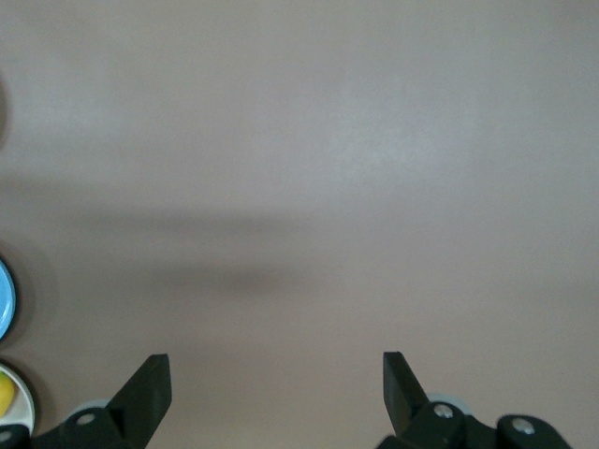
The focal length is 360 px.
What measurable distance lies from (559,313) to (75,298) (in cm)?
75.1

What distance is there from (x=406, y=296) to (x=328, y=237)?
0.499 feet

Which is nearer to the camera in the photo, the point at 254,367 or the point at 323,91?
the point at 323,91

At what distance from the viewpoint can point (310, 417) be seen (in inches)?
23.02

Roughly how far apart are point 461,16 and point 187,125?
1.352 feet

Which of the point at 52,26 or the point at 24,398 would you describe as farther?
the point at 24,398

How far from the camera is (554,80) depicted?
0.50 metres

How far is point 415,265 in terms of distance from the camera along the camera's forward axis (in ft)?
1.80

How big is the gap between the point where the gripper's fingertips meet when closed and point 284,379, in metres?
0.45

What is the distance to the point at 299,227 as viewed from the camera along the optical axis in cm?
54.3

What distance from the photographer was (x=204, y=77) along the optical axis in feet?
1.68

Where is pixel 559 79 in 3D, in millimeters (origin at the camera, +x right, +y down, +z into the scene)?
(361, -205, 503)

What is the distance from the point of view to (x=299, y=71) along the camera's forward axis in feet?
1.67

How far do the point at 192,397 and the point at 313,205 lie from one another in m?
0.37

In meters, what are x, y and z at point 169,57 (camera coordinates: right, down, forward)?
(-0.187, -0.239, 0.510)

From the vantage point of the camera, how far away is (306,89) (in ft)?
1.68

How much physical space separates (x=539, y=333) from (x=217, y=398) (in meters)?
0.52

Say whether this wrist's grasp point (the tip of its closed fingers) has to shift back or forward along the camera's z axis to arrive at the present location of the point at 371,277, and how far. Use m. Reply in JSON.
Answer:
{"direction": "forward", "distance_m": 0.389}

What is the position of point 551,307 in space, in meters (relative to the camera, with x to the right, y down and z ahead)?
(0.385, 0.125, 0.552)

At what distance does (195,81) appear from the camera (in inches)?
20.23

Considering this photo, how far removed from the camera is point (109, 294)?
55.9cm

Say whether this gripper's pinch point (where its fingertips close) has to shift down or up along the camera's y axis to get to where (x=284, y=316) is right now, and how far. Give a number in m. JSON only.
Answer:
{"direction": "down", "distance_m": 0.081}

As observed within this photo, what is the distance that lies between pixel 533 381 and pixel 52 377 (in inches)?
30.33

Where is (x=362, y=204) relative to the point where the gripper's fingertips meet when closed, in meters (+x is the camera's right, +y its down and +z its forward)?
(0.101, -0.092, 0.374)
